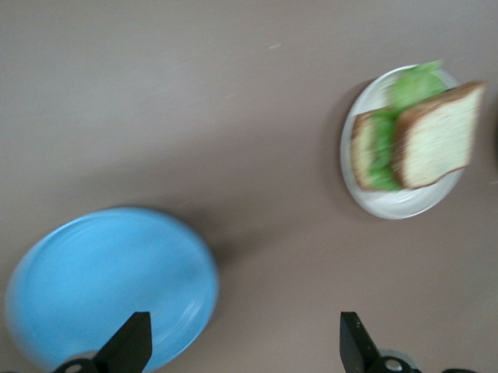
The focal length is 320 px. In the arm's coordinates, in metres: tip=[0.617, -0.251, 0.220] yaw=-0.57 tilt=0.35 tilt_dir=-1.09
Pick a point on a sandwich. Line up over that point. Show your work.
Sandwich: pixel (417, 133)
Going straight down, the gripper lands at: (199, 204)
Gap right in the image ≈ 0.242 m
Gap up in the image ≈ 0.077 m
Image right, in the arm's axes = (cos(yaw), sin(yaw)) = (cos(-0.57), sin(-0.57)) = (0.842, -0.540)
Image up, in the arm's axes = (-sin(yaw), cos(yaw)) = (0.540, 0.842)
Move = gap right × image right + gap up × image up = 0.242 × (0.842, -0.540) + 0.077 × (0.540, 0.842) = (0.245, -0.066) m
Target = tip + move = (0.617, -0.251) + (0.245, -0.066) = (0.862, -0.317) m
Distance to move = √(0.245² + (-0.066)²) = 0.254 m
Lined up before the move (within 0.02 m)? 0.254 ≥ 0.02, so no
